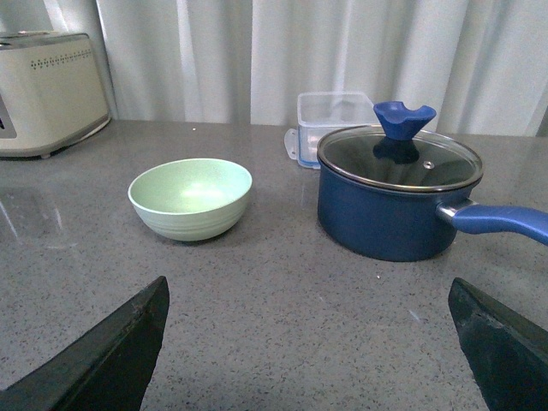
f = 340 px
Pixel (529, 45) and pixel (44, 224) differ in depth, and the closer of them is pixel (44, 224).
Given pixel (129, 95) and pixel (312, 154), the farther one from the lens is pixel (129, 95).
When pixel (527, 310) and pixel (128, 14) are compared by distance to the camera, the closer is pixel (527, 310).
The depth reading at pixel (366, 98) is 66.8 cm.
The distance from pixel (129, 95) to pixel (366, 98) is 50.8 cm.
